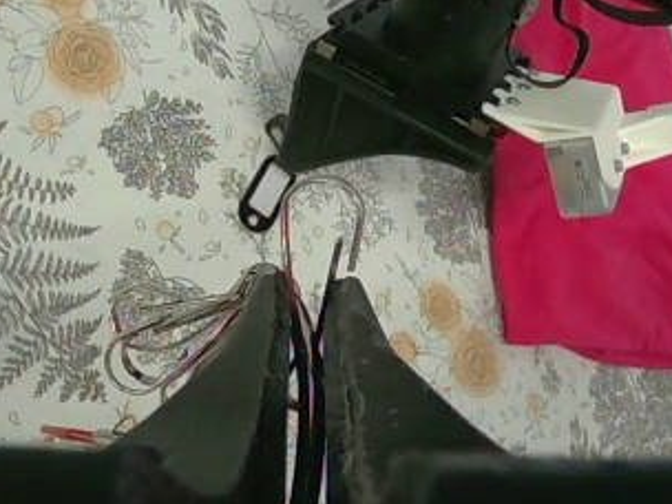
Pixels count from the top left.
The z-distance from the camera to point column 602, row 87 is 388 mm.
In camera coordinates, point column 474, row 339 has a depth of 537 mm.
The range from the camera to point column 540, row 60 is 591 mm.
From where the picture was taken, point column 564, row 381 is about 572 mm away.
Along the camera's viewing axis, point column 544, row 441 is 552 mm out.
